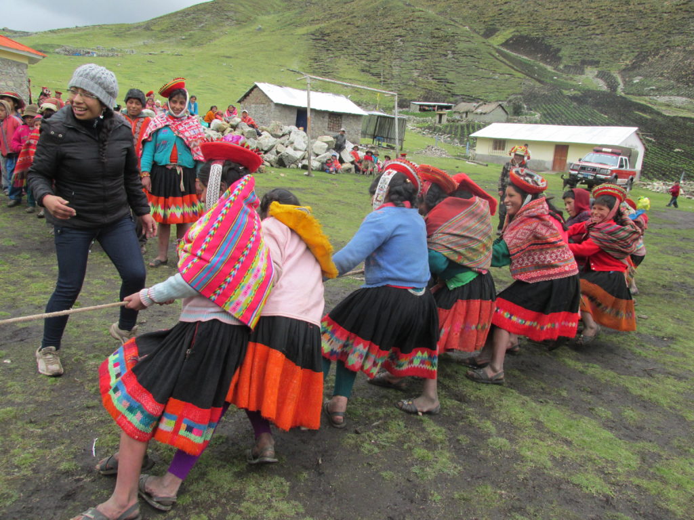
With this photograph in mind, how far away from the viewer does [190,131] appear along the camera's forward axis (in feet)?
18.0

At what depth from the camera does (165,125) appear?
5387mm

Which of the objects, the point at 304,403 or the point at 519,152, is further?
the point at 519,152

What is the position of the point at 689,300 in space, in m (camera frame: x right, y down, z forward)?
(4.99, 0.60, 7.13)

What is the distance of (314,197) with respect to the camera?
12266mm

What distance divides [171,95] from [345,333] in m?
3.70

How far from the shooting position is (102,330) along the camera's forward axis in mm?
4031

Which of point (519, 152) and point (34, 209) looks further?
point (519, 152)

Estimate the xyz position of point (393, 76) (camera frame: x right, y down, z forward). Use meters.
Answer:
(6.52, -25.76, 68.75)

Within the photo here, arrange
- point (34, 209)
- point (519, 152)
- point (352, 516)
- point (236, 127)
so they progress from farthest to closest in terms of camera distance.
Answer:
point (236, 127), point (519, 152), point (34, 209), point (352, 516)

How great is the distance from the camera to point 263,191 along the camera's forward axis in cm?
1142

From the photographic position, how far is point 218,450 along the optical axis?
8.86 ft

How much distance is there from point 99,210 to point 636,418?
4.12 m

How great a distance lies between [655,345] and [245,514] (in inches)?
191

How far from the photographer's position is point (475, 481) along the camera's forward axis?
273 centimetres

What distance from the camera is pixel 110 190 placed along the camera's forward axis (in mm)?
3250

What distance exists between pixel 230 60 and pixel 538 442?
6370 cm

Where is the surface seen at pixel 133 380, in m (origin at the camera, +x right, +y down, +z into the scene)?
(-0.93, 0.52, 2.12)

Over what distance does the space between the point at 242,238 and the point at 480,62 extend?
81424 mm

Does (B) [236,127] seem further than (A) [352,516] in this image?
Yes

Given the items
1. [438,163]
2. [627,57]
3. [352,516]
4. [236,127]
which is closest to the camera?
[352,516]

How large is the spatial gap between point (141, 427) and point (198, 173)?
1286 mm

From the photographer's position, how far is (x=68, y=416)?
2803mm
